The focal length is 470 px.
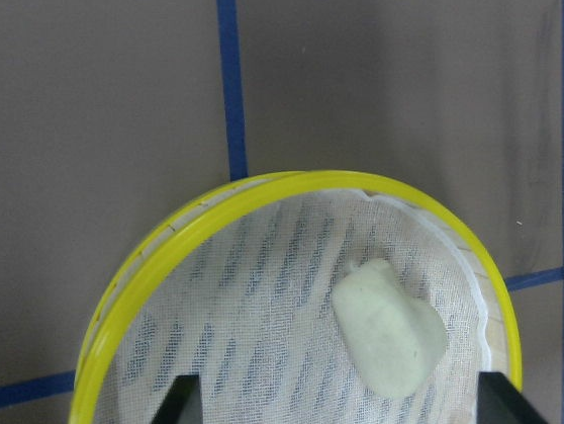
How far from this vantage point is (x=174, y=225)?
22.1 centimetres

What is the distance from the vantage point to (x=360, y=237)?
24.9 cm

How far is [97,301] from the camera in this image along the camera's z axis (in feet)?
0.749

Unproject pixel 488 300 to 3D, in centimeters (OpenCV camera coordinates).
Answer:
(11.1, 4.7, 24.6)

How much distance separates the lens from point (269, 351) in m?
0.242

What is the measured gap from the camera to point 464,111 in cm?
29.3

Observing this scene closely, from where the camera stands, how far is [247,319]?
23.7cm

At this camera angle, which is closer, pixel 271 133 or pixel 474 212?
pixel 271 133

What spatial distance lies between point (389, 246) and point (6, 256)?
18.6 centimetres

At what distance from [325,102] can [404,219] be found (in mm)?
78

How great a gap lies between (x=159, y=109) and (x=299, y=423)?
0.585ft

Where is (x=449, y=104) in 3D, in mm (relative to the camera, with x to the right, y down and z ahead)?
(105, -67, 289)

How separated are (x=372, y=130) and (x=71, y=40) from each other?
6.35 inches

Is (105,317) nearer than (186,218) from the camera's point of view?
Yes

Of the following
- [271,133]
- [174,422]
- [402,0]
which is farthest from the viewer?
[402,0]

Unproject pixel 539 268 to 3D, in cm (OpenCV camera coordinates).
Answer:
(18.4, 4.1, 32.7)

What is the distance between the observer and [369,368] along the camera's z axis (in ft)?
0.799

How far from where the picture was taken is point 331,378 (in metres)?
0.254

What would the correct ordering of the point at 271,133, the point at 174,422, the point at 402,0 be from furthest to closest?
the point at 402,0 → the point at 271,133 → the point at 174,422

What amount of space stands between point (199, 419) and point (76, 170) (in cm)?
13.2

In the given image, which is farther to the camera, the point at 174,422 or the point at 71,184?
the point at 71,184

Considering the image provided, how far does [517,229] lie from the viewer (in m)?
0.317

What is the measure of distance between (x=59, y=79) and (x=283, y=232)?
126 mm
